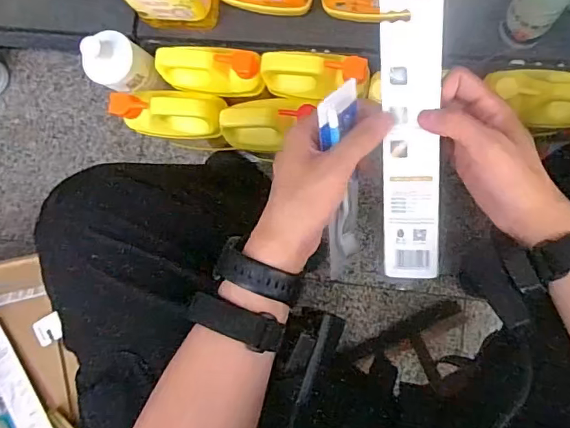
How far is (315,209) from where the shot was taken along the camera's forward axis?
14.27 inches

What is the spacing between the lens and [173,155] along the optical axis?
3.019 ft

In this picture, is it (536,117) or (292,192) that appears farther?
(536,117)

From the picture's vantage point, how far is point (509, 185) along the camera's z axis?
1.107 feet

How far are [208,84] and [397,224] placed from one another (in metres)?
0.406

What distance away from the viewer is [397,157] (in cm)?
39.1

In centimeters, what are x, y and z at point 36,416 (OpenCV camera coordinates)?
(-42.9, 35.0, 90.6)

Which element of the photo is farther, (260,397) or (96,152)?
(96,152)

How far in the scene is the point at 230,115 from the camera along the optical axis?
0.682 metres

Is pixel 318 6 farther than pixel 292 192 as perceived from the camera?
Yes

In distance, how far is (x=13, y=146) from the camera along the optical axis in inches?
37.40

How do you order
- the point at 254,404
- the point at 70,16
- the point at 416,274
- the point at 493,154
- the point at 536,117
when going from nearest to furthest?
the point at 493,154, the point at 254,404, the point at 416,274, the point at 536,117, the point at 70,16

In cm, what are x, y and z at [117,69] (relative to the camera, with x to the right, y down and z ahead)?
(-22.4, -19.7, 67.7)

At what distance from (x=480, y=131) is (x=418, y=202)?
82 mm

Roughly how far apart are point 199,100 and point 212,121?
3.6 cm

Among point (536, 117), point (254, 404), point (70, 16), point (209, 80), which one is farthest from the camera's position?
point (70, 16)

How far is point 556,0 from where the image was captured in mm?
563

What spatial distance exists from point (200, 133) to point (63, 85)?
14.36 inches

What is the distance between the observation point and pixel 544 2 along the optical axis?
22.13 inches

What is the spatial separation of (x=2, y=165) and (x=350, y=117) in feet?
2.680

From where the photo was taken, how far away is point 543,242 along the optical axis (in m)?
0.340

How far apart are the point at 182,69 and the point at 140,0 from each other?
102mm

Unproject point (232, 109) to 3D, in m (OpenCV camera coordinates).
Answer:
(-0.070, -0.144, 0.681)
